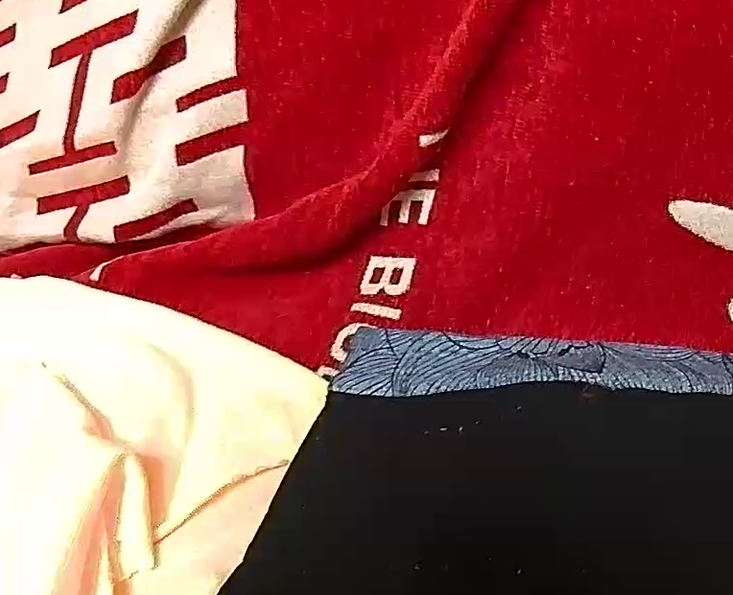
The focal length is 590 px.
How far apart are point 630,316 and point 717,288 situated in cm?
5.4

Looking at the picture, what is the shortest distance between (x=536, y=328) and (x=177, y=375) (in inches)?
7.97

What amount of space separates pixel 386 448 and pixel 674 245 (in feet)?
0.639

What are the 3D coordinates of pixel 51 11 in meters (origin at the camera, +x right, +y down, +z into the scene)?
(-0.275, -0.270, 0.429)

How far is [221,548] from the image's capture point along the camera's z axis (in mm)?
233

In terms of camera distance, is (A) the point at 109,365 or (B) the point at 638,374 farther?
(A) the point at 109,365

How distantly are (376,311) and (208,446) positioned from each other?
136mm

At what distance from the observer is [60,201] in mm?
465

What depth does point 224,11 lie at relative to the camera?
370 mm

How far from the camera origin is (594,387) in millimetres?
253

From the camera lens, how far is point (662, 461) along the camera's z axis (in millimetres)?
202

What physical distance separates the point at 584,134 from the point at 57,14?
0.435 metres

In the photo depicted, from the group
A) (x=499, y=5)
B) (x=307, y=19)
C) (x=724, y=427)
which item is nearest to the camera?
(x=724, y=427)

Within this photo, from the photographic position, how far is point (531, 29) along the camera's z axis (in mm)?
304

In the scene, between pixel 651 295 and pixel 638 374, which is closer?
pixel 638 374

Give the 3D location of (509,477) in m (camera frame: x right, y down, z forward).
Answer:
(0.056, 0.069, 0.216)

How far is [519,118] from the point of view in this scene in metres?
0.321

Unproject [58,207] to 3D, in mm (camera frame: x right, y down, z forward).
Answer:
(-268, -92, 469)

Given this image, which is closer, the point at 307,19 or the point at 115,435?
the point at 115,435

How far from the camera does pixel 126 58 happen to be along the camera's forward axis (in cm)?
39.1

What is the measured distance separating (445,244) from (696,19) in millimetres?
200

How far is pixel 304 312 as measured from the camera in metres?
0.374

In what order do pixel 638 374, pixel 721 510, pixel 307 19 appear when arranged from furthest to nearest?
pixel 307 19 > pixel 638 374 > pixel 721 510
